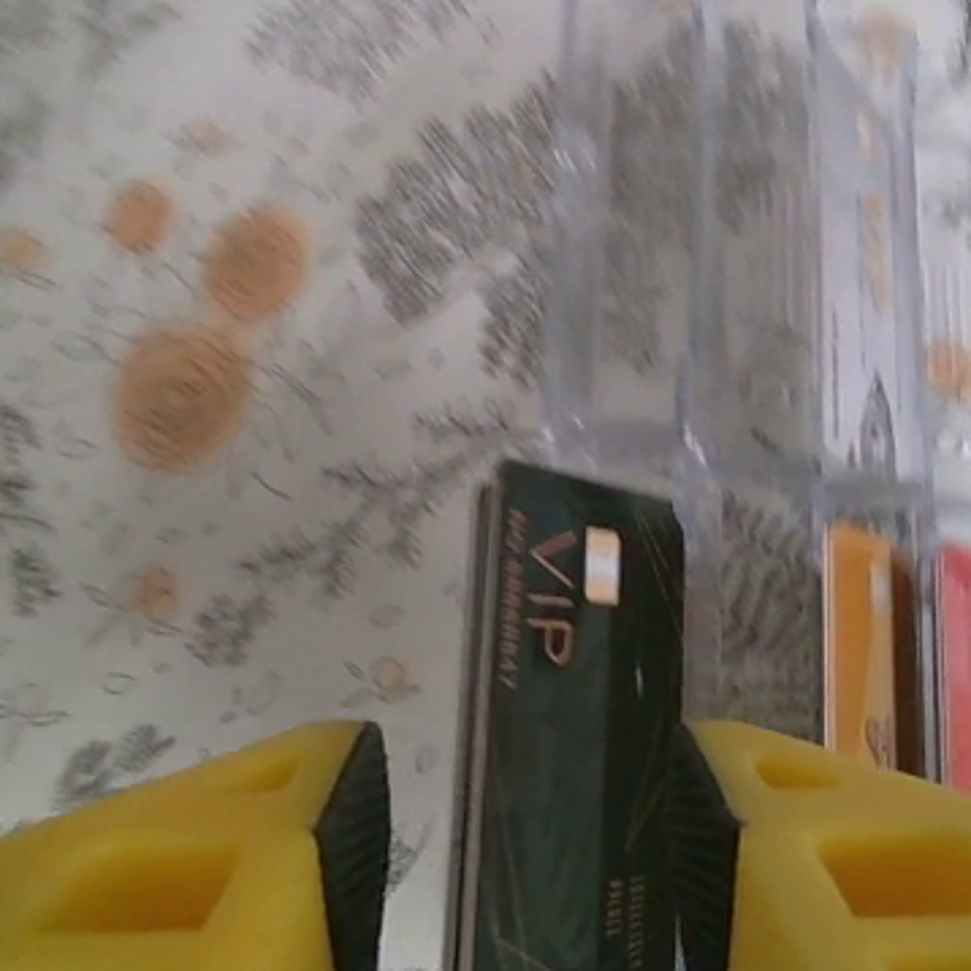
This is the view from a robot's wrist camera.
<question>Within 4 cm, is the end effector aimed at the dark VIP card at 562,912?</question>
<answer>no</answer>
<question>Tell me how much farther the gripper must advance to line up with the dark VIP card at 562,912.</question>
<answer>Estimated 2.9 cm.</answer>
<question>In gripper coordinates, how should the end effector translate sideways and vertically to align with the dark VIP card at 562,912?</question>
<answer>Shift 0.6 cm to the right and 5.7 cm down.</answer>
